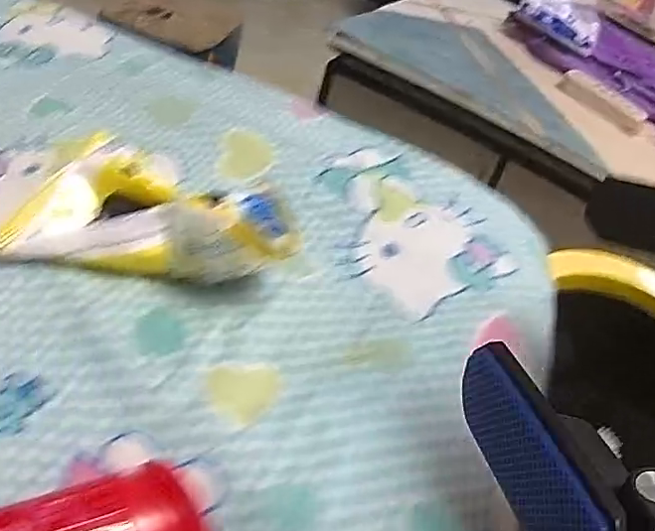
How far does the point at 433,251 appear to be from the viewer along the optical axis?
0.962 ft

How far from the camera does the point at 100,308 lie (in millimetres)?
219

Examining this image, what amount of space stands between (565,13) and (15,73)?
3.334ft

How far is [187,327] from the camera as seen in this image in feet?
0.741

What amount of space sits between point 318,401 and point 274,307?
4.9 cm

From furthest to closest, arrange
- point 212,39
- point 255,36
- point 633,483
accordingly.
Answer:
1. point 255,36
2. point 212,39
3. point 633,483

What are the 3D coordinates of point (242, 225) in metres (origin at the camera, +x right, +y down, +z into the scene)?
(-0.032, -0.015, 0.229)

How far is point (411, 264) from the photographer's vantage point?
0.285m

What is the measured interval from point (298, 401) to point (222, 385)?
0.027m

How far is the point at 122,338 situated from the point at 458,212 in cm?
19.7

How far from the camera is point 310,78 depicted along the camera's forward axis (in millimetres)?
1719

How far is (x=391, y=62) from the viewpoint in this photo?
0.862m

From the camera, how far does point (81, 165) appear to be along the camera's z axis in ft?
0.777

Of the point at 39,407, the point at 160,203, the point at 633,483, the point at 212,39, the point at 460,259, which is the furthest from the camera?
the point at 212,39

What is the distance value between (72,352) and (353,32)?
31.68 inches

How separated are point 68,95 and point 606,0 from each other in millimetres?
2019

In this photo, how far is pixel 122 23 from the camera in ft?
3.863

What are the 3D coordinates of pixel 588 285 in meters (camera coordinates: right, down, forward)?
(0.199, 0.019, 0.436)

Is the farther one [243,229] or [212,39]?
[212,39]

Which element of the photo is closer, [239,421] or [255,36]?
[239,421]

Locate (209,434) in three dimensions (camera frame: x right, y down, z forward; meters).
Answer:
(-0.036, 0.055, 0.191)

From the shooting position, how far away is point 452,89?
0.837m

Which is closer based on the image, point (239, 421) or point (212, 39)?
point (239, 421)
